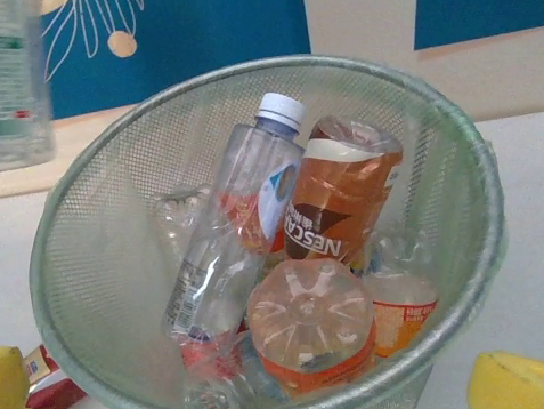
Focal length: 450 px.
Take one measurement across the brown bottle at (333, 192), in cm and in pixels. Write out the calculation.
Physical span ≈ 5.5 cm
Edge pixels: (298, 181), (381, 207)
Span in the image = √((381 − 298)² + (207 − 181)²) = 87 px
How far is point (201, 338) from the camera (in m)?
0.314
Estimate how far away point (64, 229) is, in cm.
28.8
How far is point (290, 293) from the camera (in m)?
0.222
